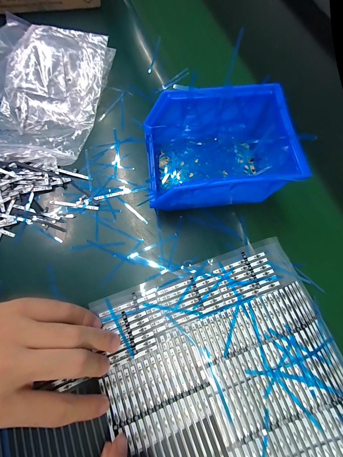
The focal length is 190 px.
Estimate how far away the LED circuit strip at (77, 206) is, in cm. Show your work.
Edge pixels: (49, 202), (98, 208)
True size ≈ 6.0 cm
Size in pixels = √((98 - 49)² + (208 - 202)²) = 49 px
Depth = focal length × true size / size in pixels = 190 × 6.0 / 49 = 23.3 cm
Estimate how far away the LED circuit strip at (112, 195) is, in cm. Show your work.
Edge pixels: (94, 199), (130, 190)
True size ≈ 4.7 cm
Size in pixels = √((130 - 94)² + (199 - 190)²) = 37 px
Depth = focal length × true size / size in pixels = 190 × 4.7 / 37 = 24.1 cm
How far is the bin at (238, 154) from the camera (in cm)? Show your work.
Edge pixels: (146, 147), (302, 147)
True size ≈ 17.1 cm
Size in pixels = 302 - 146 = 156 px
Depth = focal length × true size / size in pixels = 190 × 17.1 / 156 = 20.8 cm
